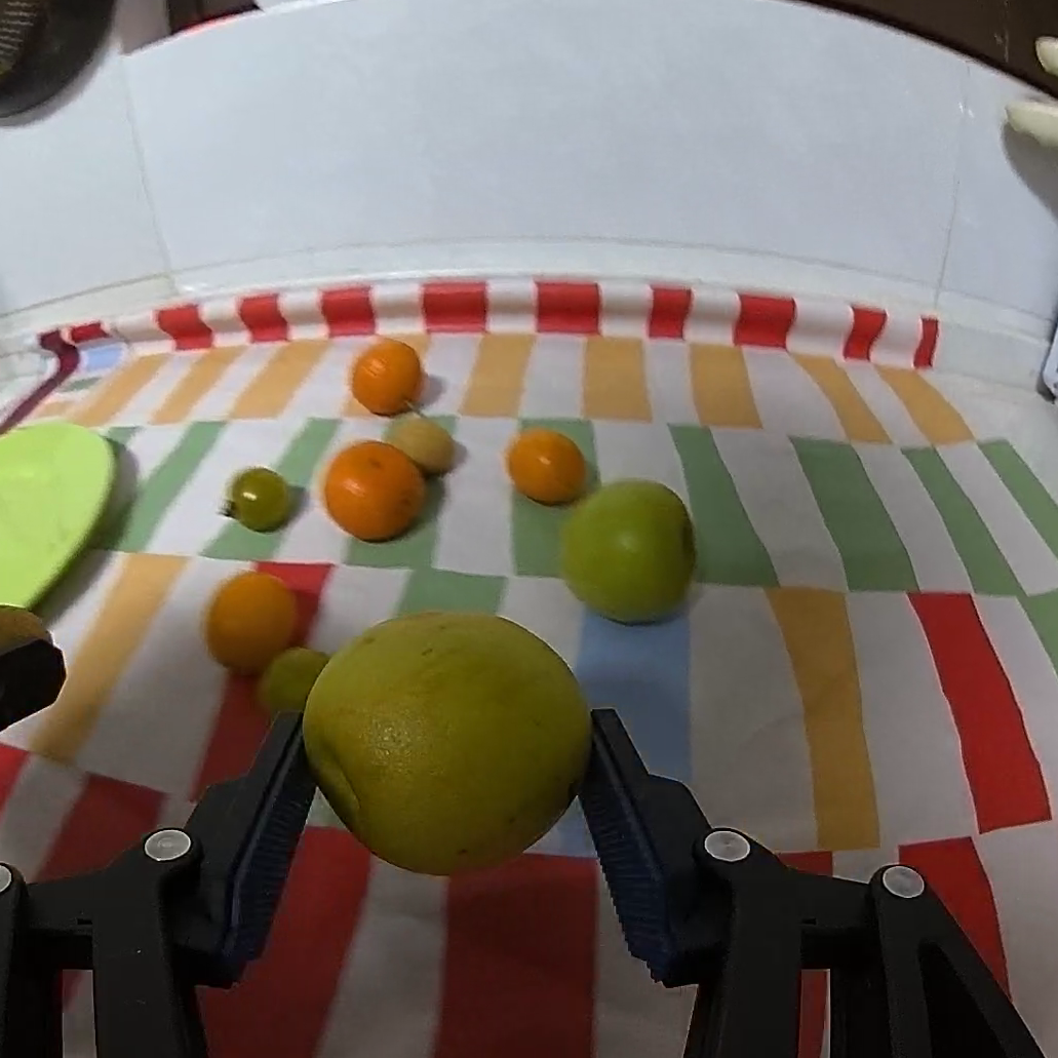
For the green apple and the large yellow-green fruit @ x=446, y=754 to be equally far from the camera by moving only the large yellow-green fruit @ x=446, y=754, should the large yellow-green fruit @ x=446, y=754 go away from the camera or toward the camera?
Answer: Away from the camera.
Suppose a caption reads 'the green apple appears on the right side of the large yellow-green fruit @ x=446, y=754'. Is the caption in error?
Answer: No.
Pulled directly away from the camera, would the green apple lead the way ahead of the large yellow-green fruit @ x=446, y=754?
Answer: Yes.
Suppose someone at the camera is told the green apple is rightward of the large yellow-green fruit @ x=446, y=754. Were they told the truth?
Answer: Yes.
Treating the picture as a map oriented with south at the top, which is further south: the large yellow-green fruit @ x=446, y=754 or the green apple?
Answer: The green apple.
